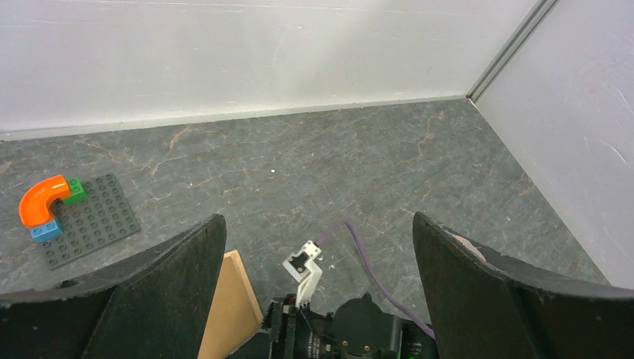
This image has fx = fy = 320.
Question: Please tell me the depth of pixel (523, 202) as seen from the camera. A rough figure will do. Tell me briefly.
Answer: Approximately 767 millimeters.

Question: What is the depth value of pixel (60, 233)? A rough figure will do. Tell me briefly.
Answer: Depth: 497 millimeters.

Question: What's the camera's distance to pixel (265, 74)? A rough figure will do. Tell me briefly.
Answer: Approximately 680 millimeters.

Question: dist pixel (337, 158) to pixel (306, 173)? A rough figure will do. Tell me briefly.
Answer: ~84 millimeters

